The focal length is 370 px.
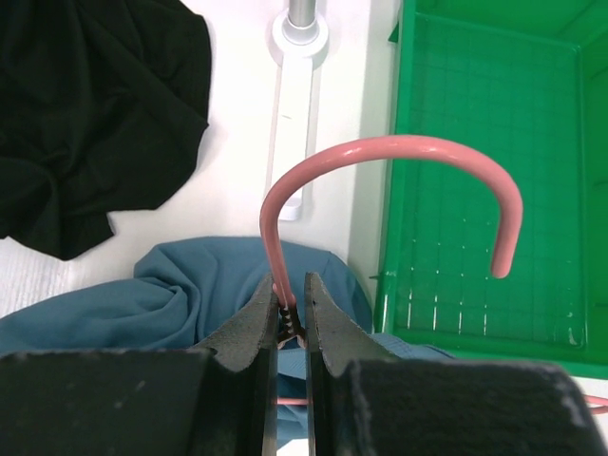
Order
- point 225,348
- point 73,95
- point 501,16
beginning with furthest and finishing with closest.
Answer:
point 501,16 > point 73,95 > point 225,348

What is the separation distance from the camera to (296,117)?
350mm

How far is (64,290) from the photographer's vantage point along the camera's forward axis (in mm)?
319

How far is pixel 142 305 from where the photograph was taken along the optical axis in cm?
27.5

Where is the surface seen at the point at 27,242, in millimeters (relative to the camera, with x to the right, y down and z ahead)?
(-235, 10, 312)

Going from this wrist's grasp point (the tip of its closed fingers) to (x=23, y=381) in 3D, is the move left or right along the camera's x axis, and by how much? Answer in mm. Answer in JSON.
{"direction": "left", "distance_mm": 21}

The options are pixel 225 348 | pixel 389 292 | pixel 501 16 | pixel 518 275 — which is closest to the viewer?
pixel 225 348

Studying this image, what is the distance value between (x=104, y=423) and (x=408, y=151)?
74 mm

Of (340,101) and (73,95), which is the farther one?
(340,101)

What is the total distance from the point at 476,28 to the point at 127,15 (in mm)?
365

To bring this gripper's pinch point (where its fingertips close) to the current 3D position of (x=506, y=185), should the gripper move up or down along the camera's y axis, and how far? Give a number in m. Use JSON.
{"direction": "up", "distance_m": 0.031}

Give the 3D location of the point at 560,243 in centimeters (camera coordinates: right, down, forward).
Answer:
(26.6, 1.3, 38.1)

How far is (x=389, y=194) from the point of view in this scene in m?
0.314

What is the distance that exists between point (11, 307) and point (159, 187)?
158 millimetres

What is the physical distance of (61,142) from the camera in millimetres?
316

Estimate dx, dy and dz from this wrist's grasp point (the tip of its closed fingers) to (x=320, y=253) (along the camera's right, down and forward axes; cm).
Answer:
(1.8, -0.1, 18.1)

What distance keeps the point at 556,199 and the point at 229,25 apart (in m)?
0.386

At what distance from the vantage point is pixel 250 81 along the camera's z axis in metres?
0.371

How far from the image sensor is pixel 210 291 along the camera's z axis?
313mm

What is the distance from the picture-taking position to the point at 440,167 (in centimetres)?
37.9

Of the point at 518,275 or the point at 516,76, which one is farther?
the point at 516,76

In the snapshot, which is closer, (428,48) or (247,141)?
(247,141)

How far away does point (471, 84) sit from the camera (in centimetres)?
39.9

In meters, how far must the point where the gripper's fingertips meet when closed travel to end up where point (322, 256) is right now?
0.180

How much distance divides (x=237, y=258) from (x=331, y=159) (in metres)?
0.254

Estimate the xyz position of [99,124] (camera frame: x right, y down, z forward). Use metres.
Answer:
(-0.178, -0.093, 0.321)

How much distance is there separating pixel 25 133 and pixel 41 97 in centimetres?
3.5
